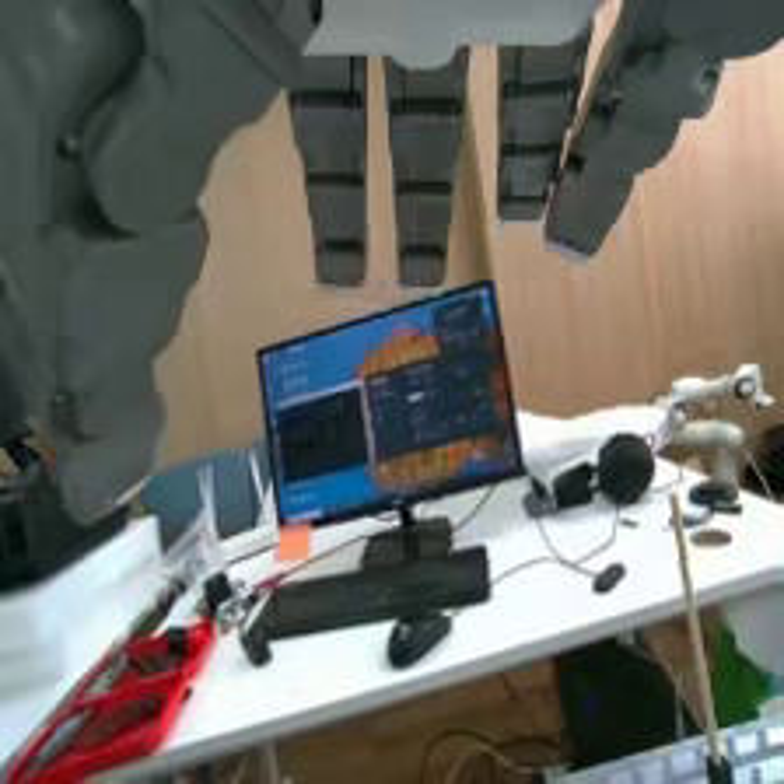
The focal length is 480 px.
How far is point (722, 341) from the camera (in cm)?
260.1
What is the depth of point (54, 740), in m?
0.711
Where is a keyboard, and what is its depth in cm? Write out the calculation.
Pixel: (460, 579)
Edge pixels: (259, 617), (486, 573)
Size in pixels = √((486 − 259)² + (617 − 573)²) = 231 px
Real size ≈ 42.6 cm
Depth = focal length × real size / size in pixels = 480 × 42.6 / 231 = 88.5 cm
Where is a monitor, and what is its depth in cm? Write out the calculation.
Pixel: (411, 404)
Edge pixels: (266, 430), (510, 383)
Size in pixels = √((510 − 266)² + (430 − 383)²) = 248 px
Real size ≈ 54.2 cm
Depth = focal length × real size / size in pixels = 480 × 54.2 / 248 = 104.9 cm
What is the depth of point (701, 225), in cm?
255.3
